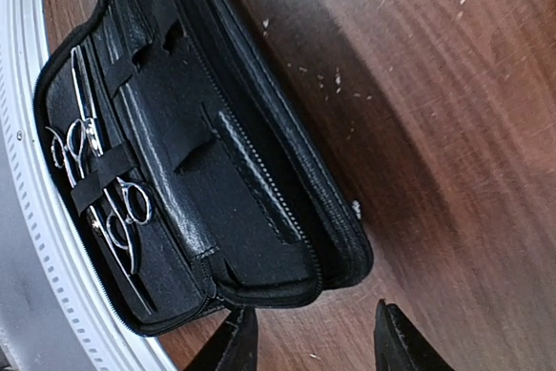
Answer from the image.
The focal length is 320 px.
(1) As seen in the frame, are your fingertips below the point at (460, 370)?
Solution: no
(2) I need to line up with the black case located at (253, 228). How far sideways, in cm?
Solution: 2.6 centimeters left
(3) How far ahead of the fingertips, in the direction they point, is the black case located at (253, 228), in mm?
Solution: ~46 millimeters
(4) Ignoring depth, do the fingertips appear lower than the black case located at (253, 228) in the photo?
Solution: yes
